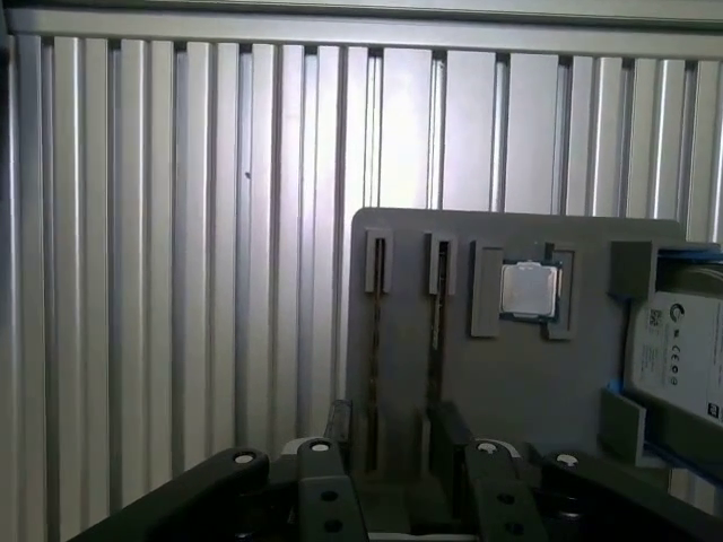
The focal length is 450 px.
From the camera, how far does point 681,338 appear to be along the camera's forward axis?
0.227m

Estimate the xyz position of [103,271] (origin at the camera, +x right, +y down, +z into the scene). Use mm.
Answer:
(-161, -3, 276)

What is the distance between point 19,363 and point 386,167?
0.262 metres

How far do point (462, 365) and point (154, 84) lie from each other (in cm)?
25.6

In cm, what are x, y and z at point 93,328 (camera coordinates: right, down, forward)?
(-16.9, 3.2, 27.8)

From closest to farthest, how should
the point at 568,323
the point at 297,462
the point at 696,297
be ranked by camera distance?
the point at 297,462 → the point at 696,297 → the point at 568,323

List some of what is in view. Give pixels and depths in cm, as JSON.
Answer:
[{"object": "grey fixture", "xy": [508, 383], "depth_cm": 27.7}, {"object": "ram", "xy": [437, 338], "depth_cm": 27.3}, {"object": "CPU", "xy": [528, 290], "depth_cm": 26.6}]

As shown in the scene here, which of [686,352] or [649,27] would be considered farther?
[649,27]

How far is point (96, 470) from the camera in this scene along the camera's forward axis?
0.931 feet

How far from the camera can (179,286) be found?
0.278 metres

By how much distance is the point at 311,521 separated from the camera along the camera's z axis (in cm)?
8.1

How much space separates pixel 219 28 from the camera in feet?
0.876

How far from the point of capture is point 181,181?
0.899ft

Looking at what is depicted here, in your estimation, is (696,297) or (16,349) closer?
(696,297)

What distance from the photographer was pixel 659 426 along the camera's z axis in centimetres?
24.2

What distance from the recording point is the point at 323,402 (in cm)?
28.3

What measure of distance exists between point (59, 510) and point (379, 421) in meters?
0.217

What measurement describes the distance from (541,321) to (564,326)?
0.013 meters
